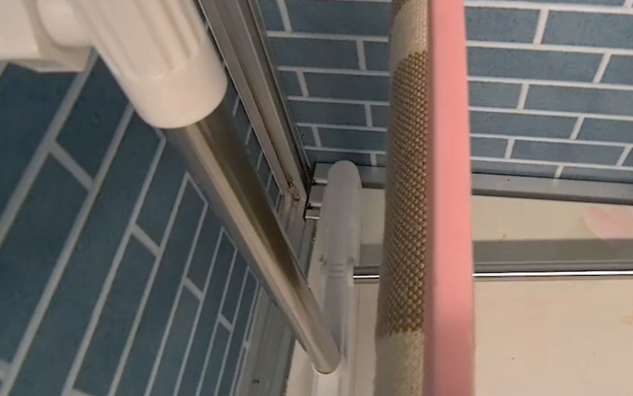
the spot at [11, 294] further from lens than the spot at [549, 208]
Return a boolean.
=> False
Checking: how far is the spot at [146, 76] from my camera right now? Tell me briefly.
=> From where the picture was taken, the spot at [146, 76] is about 5.7 inches away.
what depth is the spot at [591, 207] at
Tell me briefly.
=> Looking through the camera, the spot at [591, 207] is about 19.8 inches away.
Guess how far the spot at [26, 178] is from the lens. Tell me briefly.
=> The range from the camera to the spot at [26, 178] is 10.3 inches.
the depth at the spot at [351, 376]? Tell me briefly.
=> The distance between the lens and the spot at [351, 376] is 17.6 inches.
